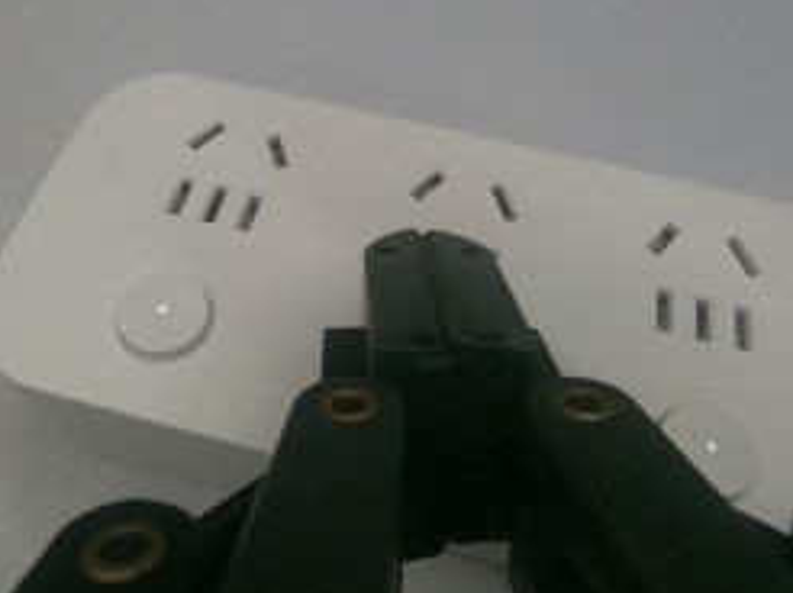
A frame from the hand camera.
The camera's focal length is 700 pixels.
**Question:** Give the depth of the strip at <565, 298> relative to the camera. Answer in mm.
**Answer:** Approximately 119 millimeters

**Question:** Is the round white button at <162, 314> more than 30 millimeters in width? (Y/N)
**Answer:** N

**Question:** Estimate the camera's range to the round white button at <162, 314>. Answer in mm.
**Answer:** Approximately 113 millimeters

